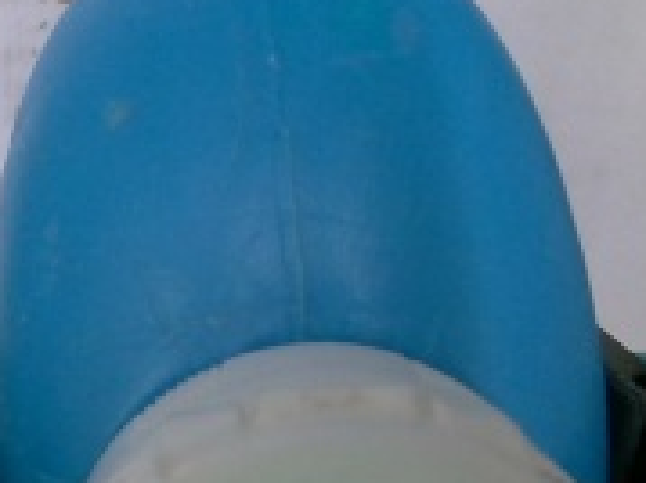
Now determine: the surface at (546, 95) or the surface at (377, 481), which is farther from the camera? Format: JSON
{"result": "surface at (546, 95)"}

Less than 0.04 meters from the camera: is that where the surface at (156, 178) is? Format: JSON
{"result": false}

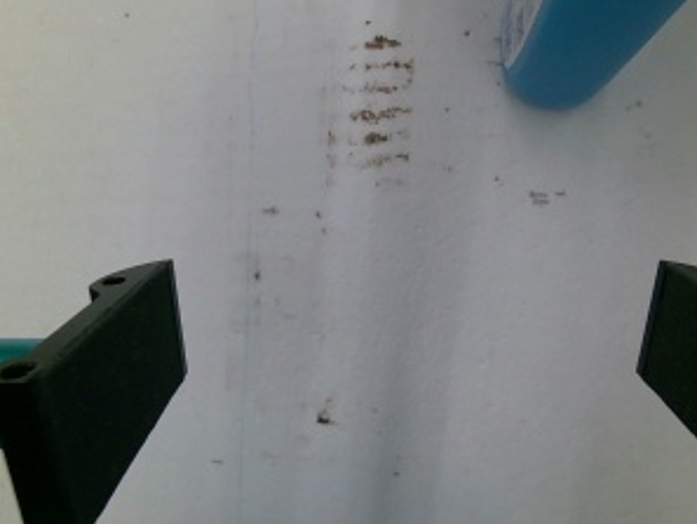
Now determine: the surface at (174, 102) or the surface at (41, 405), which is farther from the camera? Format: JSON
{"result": "surface at (174, 102)"}

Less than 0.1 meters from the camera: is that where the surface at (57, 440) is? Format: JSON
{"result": true}

